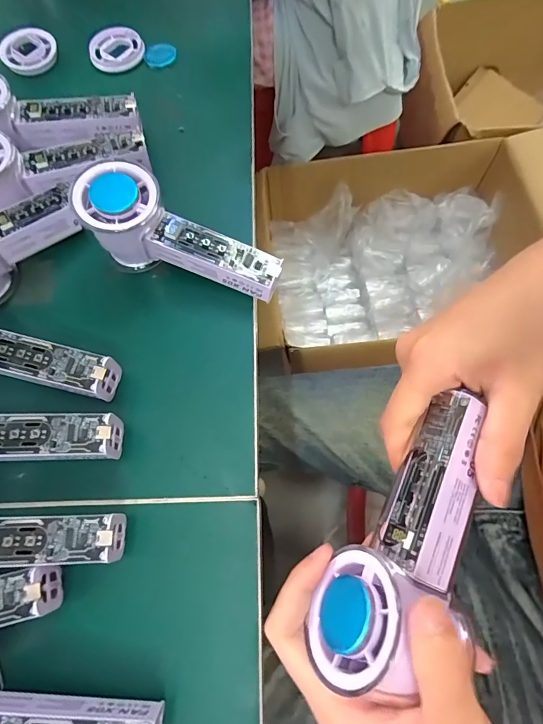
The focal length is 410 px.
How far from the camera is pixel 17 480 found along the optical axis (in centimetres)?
27.0

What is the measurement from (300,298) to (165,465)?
2.339 ft

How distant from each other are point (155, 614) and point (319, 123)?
0.843 metres

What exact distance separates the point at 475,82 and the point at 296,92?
0.742m

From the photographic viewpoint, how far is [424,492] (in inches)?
8.07

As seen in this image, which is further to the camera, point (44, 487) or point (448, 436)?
point (44, 487)

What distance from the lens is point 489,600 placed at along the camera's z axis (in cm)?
38.5

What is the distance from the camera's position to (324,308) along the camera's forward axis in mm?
947

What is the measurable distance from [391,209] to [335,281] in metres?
0.199

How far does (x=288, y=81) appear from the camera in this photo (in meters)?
0.717

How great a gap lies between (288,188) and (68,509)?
0.810 metres

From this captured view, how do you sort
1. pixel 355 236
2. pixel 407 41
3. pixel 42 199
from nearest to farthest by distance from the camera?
pixel 42 199 → pixel 407 41 → pixel 355 236

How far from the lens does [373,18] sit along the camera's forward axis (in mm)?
664

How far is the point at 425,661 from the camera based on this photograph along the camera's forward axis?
157 mm

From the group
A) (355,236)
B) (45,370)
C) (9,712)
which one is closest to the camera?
(9,712)

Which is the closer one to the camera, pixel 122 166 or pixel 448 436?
pixel 448 436

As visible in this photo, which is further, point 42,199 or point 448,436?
point 42,199

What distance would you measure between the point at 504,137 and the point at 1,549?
1044 mm

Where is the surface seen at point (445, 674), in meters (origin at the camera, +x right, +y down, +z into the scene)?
(0.066, 0.118, 0.154)

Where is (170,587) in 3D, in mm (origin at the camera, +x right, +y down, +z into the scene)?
(-62, 138, 250)

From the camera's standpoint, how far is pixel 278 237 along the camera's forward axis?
998mm

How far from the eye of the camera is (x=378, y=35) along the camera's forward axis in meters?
0.689

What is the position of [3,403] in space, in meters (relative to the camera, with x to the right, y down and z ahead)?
(-0.194, 0.030, 0.295)
